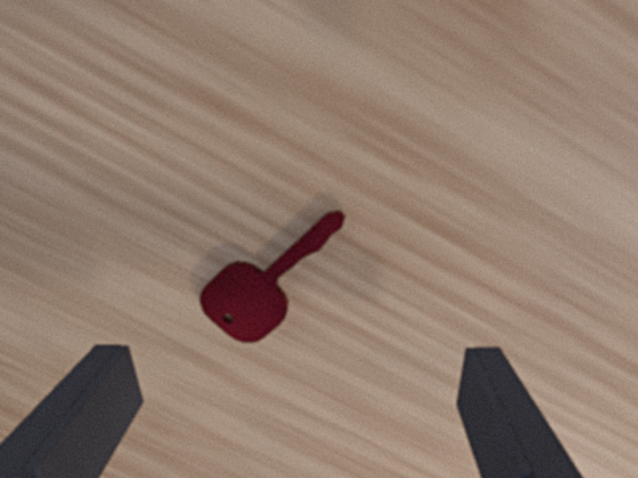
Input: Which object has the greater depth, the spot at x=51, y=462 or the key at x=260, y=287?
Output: the key at x=260, y=287
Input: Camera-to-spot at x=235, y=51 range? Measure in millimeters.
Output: 118 mm
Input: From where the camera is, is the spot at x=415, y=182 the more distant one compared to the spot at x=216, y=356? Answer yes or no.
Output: no
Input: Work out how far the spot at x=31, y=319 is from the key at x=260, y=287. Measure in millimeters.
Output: 95 mm
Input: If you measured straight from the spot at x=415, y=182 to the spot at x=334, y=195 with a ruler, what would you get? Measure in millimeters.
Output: 24 mm
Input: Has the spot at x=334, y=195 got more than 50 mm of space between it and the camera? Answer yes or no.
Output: yes
